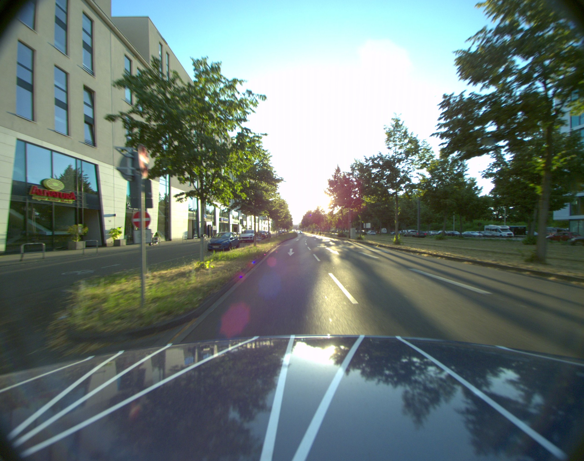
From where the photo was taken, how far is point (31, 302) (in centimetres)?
503

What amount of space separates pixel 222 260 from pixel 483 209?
4390 centimetres

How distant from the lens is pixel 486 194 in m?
35.9

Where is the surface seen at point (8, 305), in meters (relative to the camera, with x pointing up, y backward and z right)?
(-1.74, -4.89, -6.79)

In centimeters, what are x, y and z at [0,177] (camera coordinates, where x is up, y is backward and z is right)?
(302, -1133, -1616)

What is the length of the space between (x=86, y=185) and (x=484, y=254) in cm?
2823

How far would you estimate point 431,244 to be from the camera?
19.7m

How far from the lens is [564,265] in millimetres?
8095

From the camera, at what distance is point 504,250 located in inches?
546

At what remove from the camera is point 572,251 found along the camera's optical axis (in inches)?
508

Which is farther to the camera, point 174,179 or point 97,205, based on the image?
point 97,205

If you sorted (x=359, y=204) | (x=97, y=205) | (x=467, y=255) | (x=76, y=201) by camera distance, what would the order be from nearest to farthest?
1. (x=467, y=255)
2. (x=76, y=201)
3. (x=97, y=205)
4. (x=359, y=204)

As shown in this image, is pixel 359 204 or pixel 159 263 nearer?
pixel 159 263

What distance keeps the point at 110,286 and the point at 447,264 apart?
12.2m

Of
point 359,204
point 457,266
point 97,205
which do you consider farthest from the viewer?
point 359,204

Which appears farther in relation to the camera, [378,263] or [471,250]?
[471,250]

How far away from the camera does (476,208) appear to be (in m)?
36.2

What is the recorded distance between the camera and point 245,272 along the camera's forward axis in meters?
7.85

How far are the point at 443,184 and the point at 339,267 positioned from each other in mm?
24659

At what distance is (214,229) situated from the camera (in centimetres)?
4082

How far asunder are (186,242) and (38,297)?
2142 centimetres

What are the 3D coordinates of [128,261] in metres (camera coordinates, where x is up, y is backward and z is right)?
(-1.57, -11.46, -9.22)

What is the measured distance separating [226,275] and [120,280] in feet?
11.4
